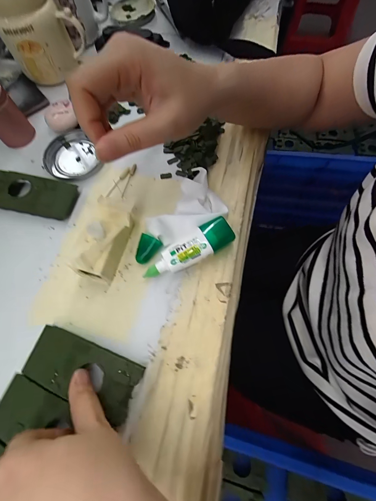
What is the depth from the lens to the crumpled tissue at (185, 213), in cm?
27.5
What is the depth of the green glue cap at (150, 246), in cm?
25.8
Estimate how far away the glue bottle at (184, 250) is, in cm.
25.3
